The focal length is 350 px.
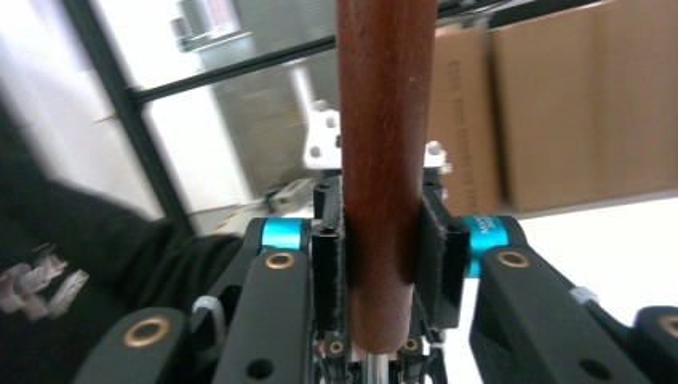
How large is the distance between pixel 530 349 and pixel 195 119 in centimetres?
322.8

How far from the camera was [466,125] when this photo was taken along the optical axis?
5.019 ft

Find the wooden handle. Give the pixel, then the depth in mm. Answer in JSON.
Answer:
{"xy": [384, 120], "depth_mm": 74}

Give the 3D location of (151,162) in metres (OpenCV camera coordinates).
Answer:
(-1.008, -0.157, 1.862)

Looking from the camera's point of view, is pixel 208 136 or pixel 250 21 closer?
pixel 250 21

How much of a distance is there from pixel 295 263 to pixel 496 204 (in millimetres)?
1803

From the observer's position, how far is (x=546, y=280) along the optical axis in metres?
0.064

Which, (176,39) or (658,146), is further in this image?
(176,39)

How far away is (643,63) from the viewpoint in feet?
4.718

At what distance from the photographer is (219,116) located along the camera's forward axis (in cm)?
294.0

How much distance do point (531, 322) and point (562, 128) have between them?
1.797m

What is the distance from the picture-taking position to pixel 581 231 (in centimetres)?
46.7

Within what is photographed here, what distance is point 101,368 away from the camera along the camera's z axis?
0.047 meters

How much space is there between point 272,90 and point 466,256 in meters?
2.932

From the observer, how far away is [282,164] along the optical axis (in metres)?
3.034

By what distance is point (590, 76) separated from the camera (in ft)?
4.805

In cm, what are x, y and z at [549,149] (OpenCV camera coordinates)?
(95.7, -19.1, 157.1)

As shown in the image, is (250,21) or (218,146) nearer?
(250,21)
